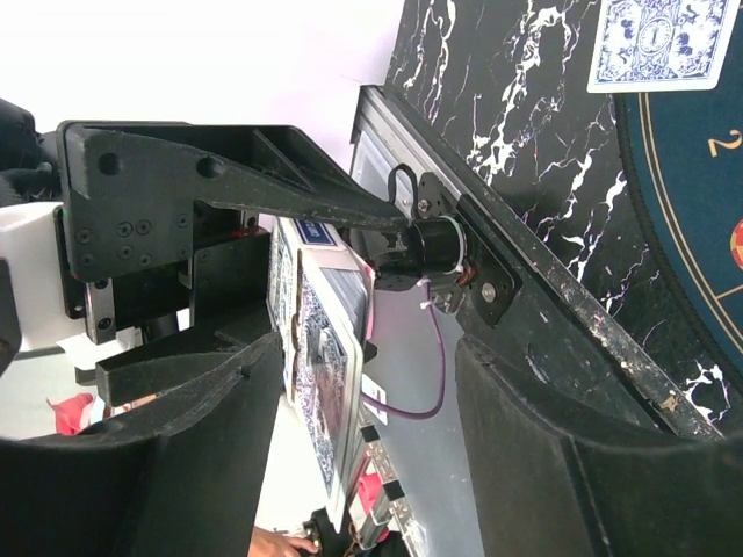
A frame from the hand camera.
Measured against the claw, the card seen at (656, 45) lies right.
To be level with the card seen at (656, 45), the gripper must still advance 8.5 in.
